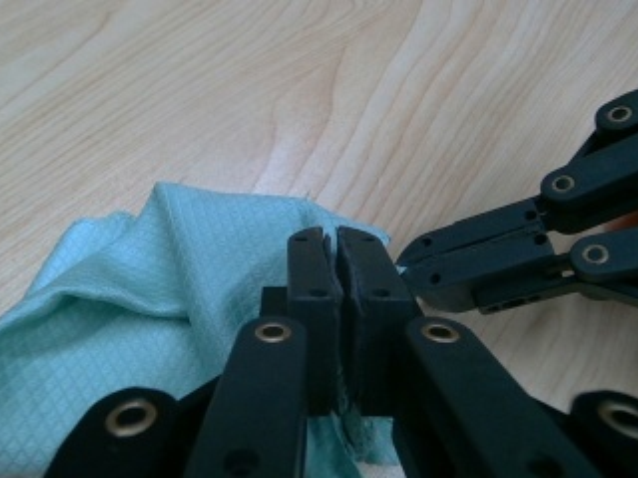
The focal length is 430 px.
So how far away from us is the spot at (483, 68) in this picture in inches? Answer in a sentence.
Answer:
In this image, the depth of the spot at (483, 68) is roughly 8.6 inches.
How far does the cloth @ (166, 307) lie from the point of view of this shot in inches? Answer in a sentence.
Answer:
The camera's distance to the cloth @ (166, 307) comes out to 3.9 inches.
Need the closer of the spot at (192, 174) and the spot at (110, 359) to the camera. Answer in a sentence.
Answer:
Weighing the spot at (192, 174) against the spot at (110, 359) for camera distance, the nearer is the spot at (110, 359).
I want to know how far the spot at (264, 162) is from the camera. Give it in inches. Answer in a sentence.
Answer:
Measured from the camera, the spot at (264, 162) is 6.6 inches away.
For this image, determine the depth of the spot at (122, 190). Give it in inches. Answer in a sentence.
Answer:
The spot at (122, 190) is at a depth of 5.9 inches.
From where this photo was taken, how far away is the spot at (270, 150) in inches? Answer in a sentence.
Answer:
The spot at (270, 150) lies at roughly 6.7 inches from the camera.
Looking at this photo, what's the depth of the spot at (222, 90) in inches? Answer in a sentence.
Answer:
In camera coordinates, the spot at (222, 90) has a depth of 7.2 inches.
